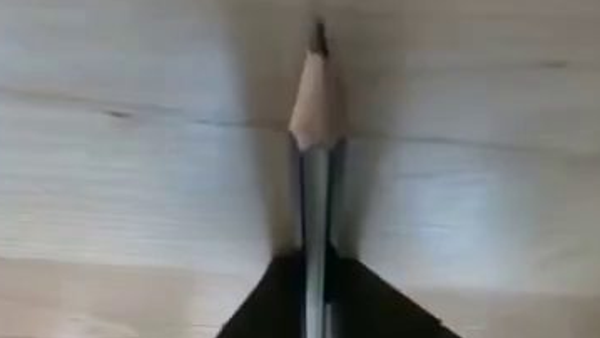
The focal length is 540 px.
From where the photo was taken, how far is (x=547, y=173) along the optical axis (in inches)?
2.87

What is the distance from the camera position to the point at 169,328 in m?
0.120

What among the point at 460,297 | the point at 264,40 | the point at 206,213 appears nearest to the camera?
the point at 264,40

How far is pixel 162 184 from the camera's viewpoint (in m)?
0.078

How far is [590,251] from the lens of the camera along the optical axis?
3.53 inches

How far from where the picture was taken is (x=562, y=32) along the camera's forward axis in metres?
0.057

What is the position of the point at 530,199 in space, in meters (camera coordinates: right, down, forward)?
(0.033, 0.004, 0.078)

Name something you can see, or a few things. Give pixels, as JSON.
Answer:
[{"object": "grey pencil", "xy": [313, 191]}]

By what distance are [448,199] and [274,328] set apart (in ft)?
0.101

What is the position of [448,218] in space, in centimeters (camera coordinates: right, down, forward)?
(2.2, 0.8, 8.3)

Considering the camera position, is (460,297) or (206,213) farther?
(460,297)

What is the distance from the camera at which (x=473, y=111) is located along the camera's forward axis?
0.209ft

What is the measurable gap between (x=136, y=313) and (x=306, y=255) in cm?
4.4

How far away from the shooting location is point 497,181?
7.5 centimetres

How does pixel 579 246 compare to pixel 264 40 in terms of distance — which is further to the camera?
pixel 579 246

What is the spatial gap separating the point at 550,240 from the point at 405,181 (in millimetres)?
29

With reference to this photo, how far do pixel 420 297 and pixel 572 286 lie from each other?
2.7 centimetres

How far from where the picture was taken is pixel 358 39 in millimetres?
55
